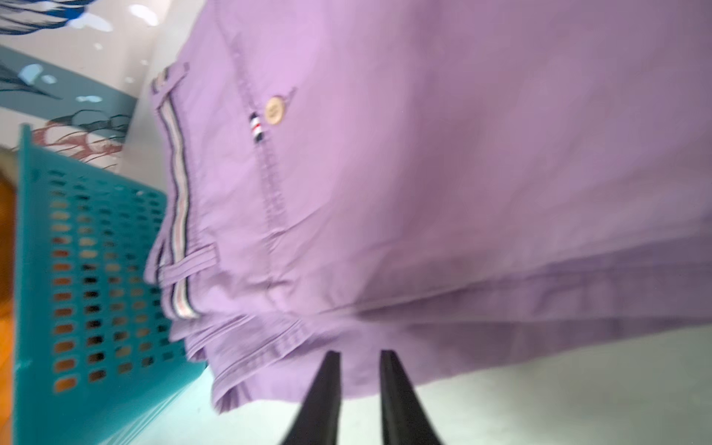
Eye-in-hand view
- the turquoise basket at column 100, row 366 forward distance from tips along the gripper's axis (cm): 4
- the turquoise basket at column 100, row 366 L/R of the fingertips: left
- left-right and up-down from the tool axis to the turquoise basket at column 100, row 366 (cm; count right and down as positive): -16, 6
